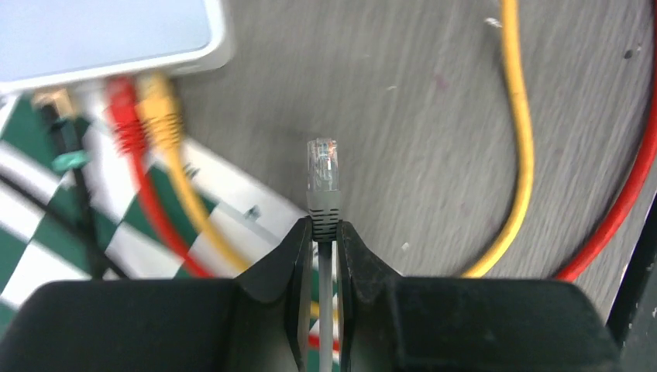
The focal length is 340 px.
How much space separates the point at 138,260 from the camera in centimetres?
17.1

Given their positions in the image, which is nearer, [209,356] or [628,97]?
[209,356]

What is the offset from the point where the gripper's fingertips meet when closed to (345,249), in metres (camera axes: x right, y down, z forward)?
(0.008, 0.001, -0.045)

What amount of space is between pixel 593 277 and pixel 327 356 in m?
0.134

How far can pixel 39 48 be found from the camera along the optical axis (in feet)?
0.441

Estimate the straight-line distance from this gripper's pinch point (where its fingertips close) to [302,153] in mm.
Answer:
38

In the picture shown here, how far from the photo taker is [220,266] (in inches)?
6.65

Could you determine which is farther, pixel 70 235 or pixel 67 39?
pixel 70 235

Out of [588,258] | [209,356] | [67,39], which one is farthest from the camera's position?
[588,258]

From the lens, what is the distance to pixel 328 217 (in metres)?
0.144

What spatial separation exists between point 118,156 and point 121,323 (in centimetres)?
16.0

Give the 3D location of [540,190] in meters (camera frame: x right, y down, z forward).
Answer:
(0.101, 0.002, 0.158)

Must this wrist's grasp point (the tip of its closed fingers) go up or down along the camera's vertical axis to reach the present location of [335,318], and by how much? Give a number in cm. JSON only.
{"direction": "down", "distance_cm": 4.8}

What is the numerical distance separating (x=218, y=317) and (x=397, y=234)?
13.8 centimetres

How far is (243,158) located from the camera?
0.163 meters

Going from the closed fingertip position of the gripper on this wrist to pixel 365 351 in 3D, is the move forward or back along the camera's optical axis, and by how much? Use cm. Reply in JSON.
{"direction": "back", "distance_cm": 9.4}

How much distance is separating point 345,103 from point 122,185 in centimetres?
11.9

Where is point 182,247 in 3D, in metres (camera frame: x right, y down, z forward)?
(-0.073, 0.030, 0.166)

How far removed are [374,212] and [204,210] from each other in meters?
0.084

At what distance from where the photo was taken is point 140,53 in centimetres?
13.5

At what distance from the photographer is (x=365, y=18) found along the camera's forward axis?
0.504 feet

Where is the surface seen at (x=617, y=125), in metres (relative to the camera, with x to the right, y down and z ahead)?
(0.134, -0.028, 0.153)

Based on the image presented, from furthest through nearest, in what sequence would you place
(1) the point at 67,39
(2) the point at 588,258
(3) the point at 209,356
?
(2) the point at 588,258
(1) the point at 67,39
(3) the point at 209,356

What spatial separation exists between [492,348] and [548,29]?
0.558ft

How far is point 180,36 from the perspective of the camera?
135 millimetres

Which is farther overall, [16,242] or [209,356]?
[16,242]

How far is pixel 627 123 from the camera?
6.02 inches
